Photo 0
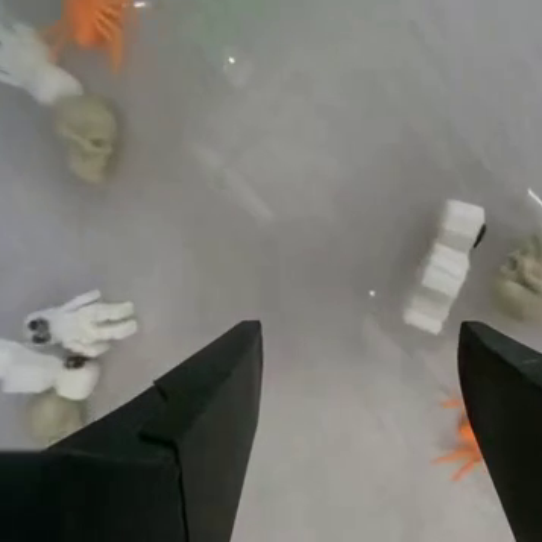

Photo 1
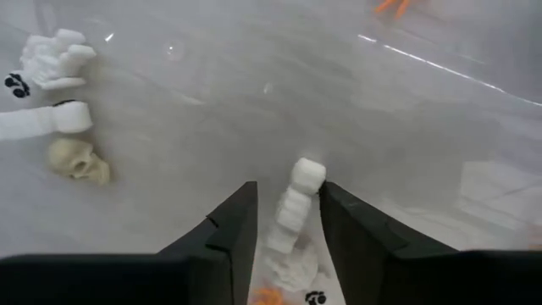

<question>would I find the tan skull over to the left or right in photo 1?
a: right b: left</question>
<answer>b</answer>
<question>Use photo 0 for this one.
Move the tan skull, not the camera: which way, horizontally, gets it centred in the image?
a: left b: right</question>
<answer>a</answer>
